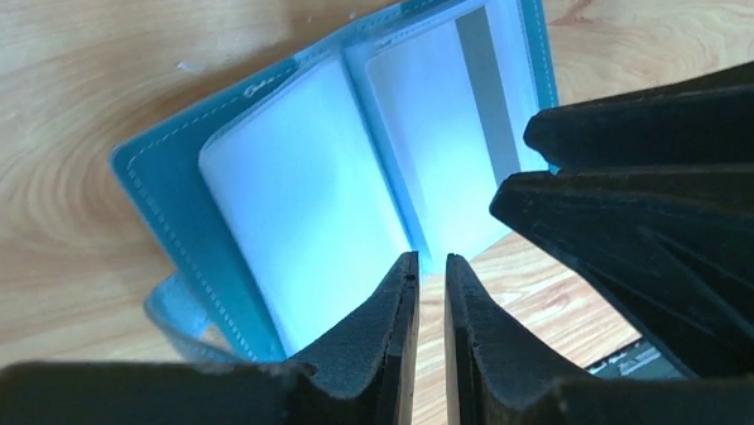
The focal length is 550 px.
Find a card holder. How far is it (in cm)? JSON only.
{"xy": [334, 167], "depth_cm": 18.0}
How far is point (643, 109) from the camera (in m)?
0.130
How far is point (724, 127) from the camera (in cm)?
12.3
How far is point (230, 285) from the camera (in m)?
0.175
